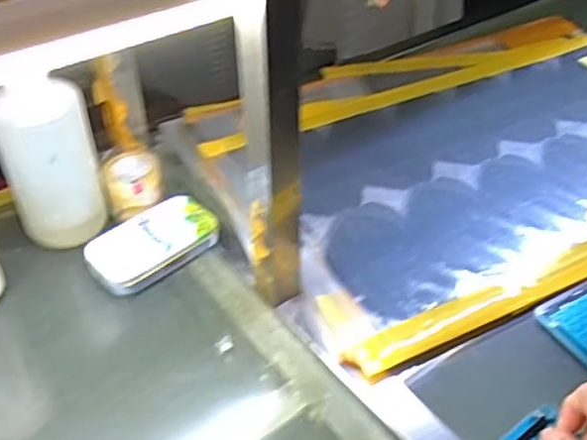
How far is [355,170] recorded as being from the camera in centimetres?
68.8

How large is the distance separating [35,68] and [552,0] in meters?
1.053

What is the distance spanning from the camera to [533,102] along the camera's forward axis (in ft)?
2.575

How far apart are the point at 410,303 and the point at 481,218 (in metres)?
0.137

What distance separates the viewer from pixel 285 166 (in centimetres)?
68.9

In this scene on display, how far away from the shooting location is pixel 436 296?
21.88 inches

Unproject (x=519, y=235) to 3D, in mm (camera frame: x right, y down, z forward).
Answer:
(213, 15, 616)

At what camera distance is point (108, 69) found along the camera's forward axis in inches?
25.72

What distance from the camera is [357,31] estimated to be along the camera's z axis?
1.652 meters

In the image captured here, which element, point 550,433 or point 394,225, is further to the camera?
point 394,225

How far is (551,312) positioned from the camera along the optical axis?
55.4 centimetres

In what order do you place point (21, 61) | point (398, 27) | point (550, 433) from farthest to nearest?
point (398, 27) > point (21, 61) > point (550, 433)

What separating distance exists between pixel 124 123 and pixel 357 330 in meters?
0.331

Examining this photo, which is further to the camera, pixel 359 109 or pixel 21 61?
pixel 359 109

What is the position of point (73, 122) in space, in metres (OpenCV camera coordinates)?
(-0.179, -0.080, 0.550)

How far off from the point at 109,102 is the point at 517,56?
1.687 ft

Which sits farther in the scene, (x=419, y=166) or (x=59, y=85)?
(x=419, y=166)

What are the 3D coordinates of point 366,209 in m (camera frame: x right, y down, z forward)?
(0.071, -0.010, 0.645)

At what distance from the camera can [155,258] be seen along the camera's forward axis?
574 mm

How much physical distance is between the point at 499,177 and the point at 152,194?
13.68 inches

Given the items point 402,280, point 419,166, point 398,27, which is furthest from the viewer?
point 398,27

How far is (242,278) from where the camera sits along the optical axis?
0.582 metres

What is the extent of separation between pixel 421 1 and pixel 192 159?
104.7 cm
